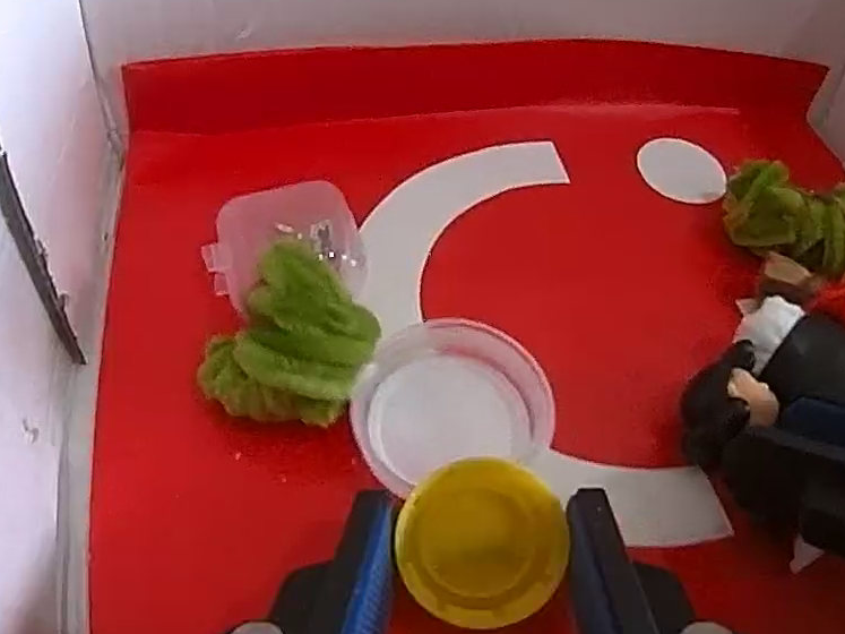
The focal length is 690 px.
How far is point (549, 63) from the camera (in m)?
0.219
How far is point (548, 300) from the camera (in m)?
0.180
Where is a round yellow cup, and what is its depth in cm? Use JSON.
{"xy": [484, 542], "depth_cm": 11.6}
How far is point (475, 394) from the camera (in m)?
0.157
